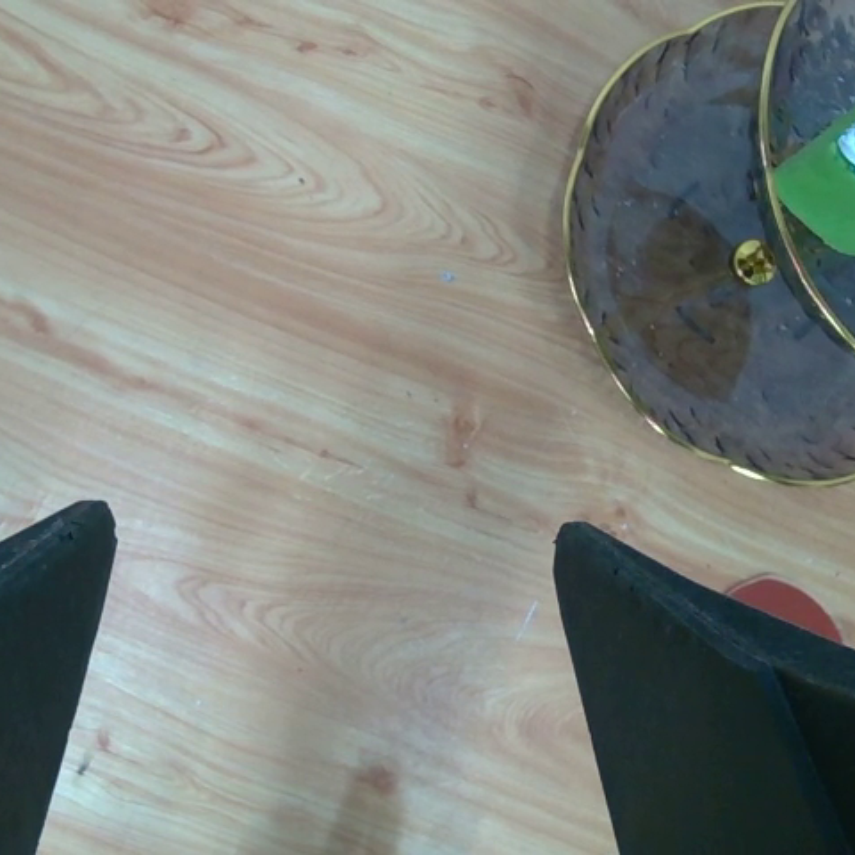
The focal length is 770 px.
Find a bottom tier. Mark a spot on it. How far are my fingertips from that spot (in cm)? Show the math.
Where the fingertips would meet: at (332, 531), depth ≈ 14.9 cm
Bottom tier: at (734, 373), depth ≈ 39.8 cm
Ahead = object depth − fingertip depth = 39.8 − 14.9 = 24.9 cm
Right of the fingertips ≈ 20.8 cm
Down from the fingertips ≈ -5.1 cm
Distance = √(ahead² + right² + down²) = √(24.9² + 20.8² + (-5.1)²) = 32.8 cm
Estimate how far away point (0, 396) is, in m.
0.358
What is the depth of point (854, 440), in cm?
38.6
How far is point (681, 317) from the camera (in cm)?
38.9
